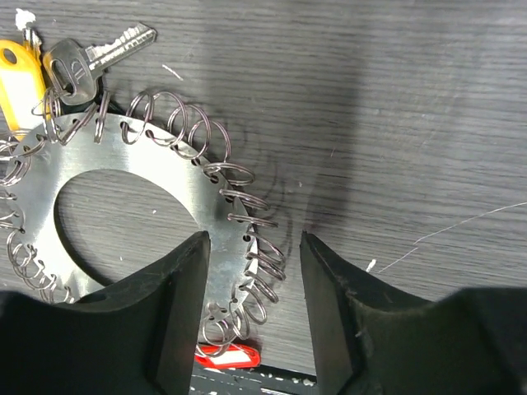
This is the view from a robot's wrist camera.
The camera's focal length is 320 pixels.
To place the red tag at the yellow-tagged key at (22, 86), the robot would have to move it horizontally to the left in the image.
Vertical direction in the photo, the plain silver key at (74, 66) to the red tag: down.
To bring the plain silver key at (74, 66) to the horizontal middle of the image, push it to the right.
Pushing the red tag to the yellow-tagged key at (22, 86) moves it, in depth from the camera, closer
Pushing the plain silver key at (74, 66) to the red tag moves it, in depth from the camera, farther
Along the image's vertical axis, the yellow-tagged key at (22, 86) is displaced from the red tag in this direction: up.
